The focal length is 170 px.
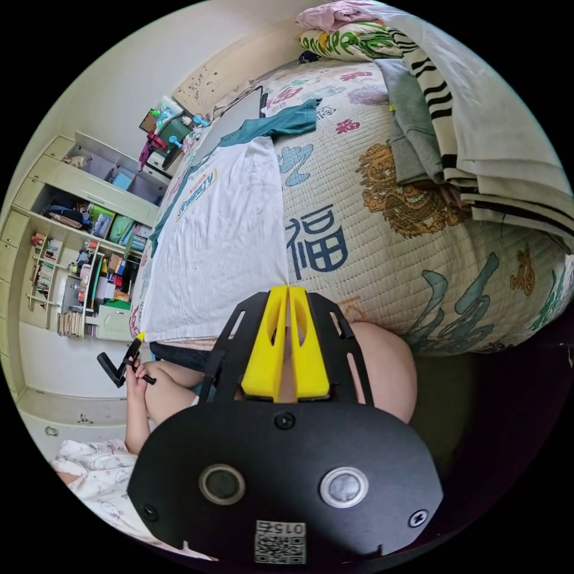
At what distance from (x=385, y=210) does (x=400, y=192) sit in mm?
52

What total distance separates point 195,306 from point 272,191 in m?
0.37

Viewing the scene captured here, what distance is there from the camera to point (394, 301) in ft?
0.76

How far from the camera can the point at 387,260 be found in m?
0.23

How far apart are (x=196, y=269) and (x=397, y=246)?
0.51 meters

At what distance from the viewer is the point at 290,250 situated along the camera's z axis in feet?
1.07

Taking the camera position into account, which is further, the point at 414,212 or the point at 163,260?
the point at 163,260

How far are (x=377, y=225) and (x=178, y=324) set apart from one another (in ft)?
1.98

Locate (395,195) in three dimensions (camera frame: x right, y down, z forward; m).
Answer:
(0.196, -0.172, 0.235)

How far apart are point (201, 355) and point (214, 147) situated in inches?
42.47

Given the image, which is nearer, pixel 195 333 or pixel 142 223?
pixel 195 333

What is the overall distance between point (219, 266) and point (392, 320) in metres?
0.40

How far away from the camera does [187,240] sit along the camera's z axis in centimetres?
56.2

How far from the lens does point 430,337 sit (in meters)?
0.21

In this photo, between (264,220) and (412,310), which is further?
(264,220)

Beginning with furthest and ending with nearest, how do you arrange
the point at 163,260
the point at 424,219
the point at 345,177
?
the point at 163,260
the point at 345,177
the point at 424,219

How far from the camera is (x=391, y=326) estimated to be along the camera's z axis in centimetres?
24.0

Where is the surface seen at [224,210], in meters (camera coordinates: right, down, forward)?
(-0.181, -0.248, 0.460)

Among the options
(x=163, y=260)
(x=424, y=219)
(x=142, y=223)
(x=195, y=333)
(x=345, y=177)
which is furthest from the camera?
(x=142, y=223)

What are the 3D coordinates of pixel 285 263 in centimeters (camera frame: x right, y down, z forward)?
(0.2, -5.7, 32.5)

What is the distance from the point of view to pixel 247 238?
38.5cm

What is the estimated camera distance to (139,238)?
299.6cm

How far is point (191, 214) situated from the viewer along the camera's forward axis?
59.9 cm
